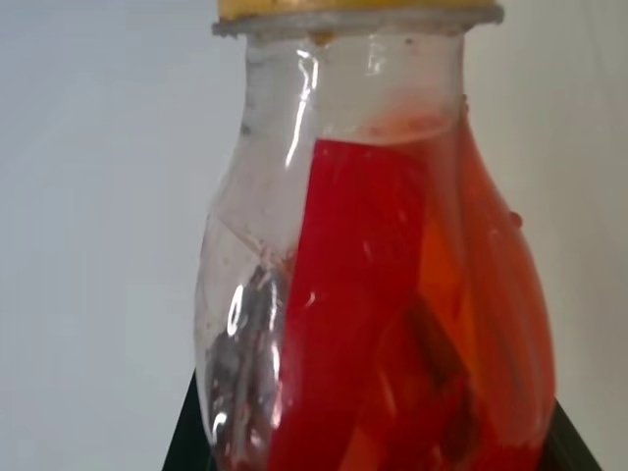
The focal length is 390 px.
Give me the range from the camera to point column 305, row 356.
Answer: 6.2 cm
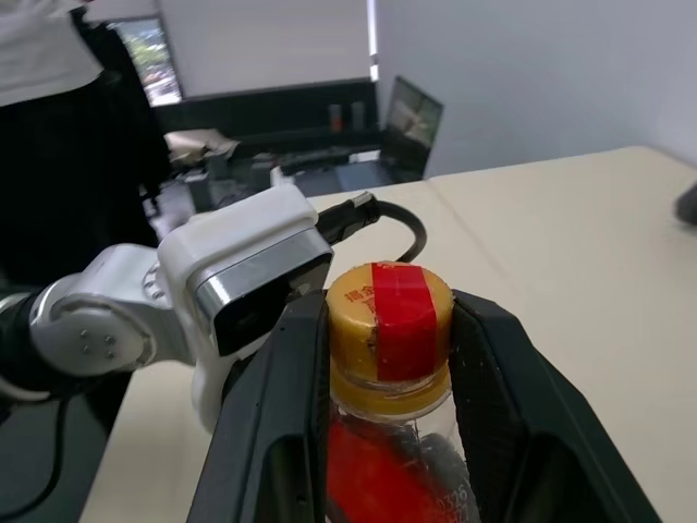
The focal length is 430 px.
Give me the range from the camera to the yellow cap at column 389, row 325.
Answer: 8.3 cm
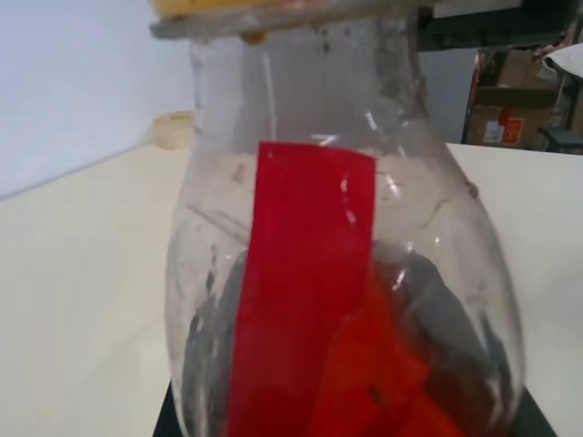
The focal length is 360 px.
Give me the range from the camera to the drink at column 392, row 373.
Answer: 4.8 cm
